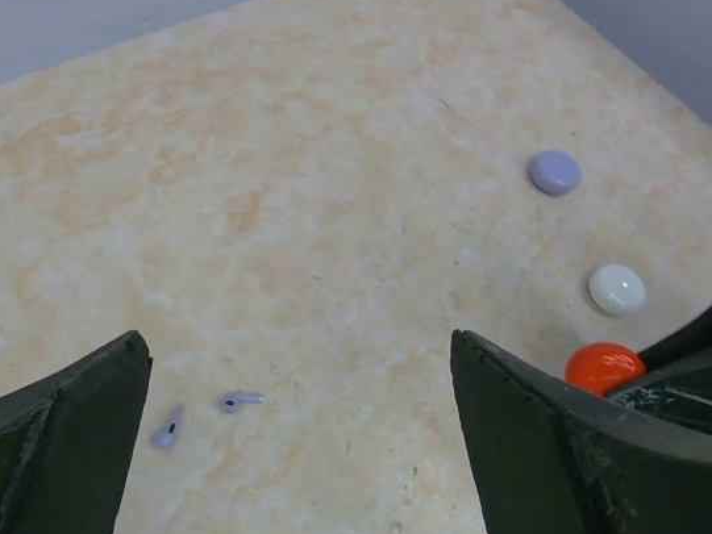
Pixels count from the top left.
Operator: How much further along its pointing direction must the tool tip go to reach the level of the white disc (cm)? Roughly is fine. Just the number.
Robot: 21
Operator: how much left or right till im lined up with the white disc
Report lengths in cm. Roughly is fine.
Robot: 29 to the right
